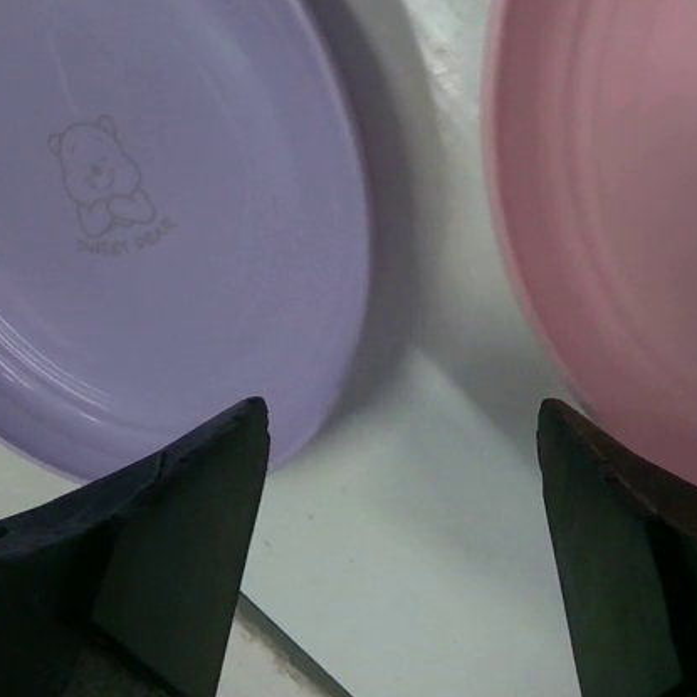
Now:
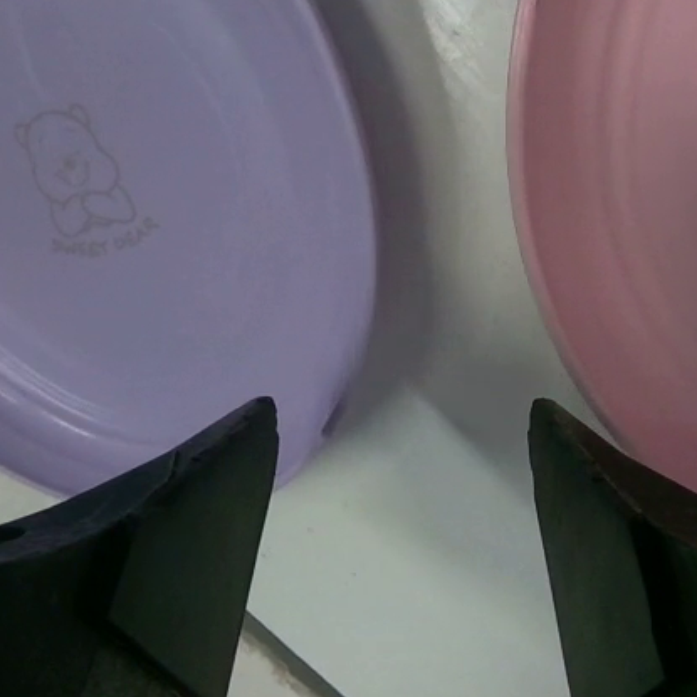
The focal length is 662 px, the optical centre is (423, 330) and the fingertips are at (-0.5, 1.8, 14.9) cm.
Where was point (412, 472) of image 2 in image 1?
[411, 461]
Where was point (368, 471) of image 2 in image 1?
[367, 458]
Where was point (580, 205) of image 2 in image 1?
[552, 204]
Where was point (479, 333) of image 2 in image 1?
[467, 322]
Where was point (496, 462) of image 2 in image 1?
[492, 451]
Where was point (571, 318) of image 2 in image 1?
[548, 303]
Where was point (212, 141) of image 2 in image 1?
[225, 149]
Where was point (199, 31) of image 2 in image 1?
[215, 49]
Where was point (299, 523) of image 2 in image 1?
[298, 508]
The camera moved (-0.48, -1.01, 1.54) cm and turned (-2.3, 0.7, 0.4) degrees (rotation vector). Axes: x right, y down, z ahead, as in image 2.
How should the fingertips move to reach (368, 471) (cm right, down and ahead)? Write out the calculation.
In image 1: (367, 458)
Lens distortion: small
With the camera's turn undone = (367, 458) rotated by (2.3, -0.7, -0.4) degrees = (360, 431)
Shift in y = 431 - 471 = -40 px
Pixels from centre = 431 - 330 = 101 px
Depth = (focal length * move down - pixels from centre * move ahead) / shift = (662 * (-1.01) - 101 * 1.54) / (-40) = (-668.62 - 155.54) / (-40) = -824.16 / (-40) = 20.6 cm
Right of the camera = (x - centre x) * depth / focal length = (368 - 423) * 20.6 / 662 = -1.7 cm
Down from the camera = (y - centre y) * depth / focal length = (471 - 330) * 20.6 / 662 = 4.4 cm
Offset = (right, down, depth) - fingertips = (-1.7, 4.4, 20.6) - (-0.5, 1.8, 14.9) = (-1.2, 2.6, 5.7) cm
Would the fingertips close on that exact spot? no
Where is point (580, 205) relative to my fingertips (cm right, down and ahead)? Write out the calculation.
In image 1: (552, 204)
Lens distortion: small
With the camera's turn undone = (552, 204) rotated by (2.3, -0.7, -0.4) degrees = (544, 176)
Shift in x = 544 - 580 = -36 px
Pixels from centre = 544 - 423 = 121 px
Depth = (focal length * move right - pixels from centre * move ahead) / shift = (662 * (-0.48) - 121 * 1.54) / (-36) = (-317.76 - 186.34) / (-36) = -504.1 / (-36) = 14.0 cm
Right of the camera = (x - centre x) * depth / focal length = (580 - 423) * 14.0 / 662 = 3.3 cm
Down from the camera = (y - centre y) * depth / focal length = (205 - 330) * 14.0 / 662 = -2.6 cm
Offset = (right, down, depth) - fingertips = (3.3, -2.6, 14.0) - (-0.5, 1.8, 14.9) = (3.8, -4.4, -0.9) cm
Would the fingertips close on that exact spot? no
